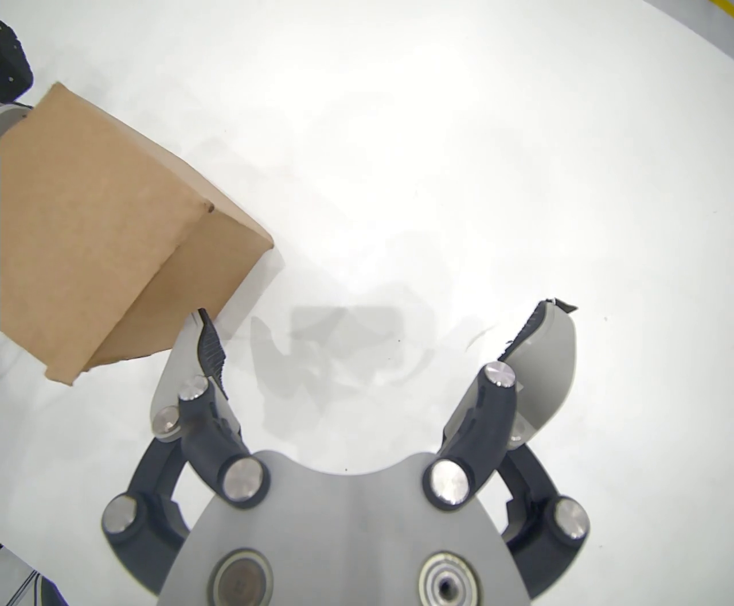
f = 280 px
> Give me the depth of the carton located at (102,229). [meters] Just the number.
0.092
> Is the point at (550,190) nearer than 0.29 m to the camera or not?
yes
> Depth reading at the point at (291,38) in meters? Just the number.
0.179
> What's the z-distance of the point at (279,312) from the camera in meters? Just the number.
0.172
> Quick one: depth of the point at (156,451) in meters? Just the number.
0.075
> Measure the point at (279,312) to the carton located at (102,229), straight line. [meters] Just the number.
0.096
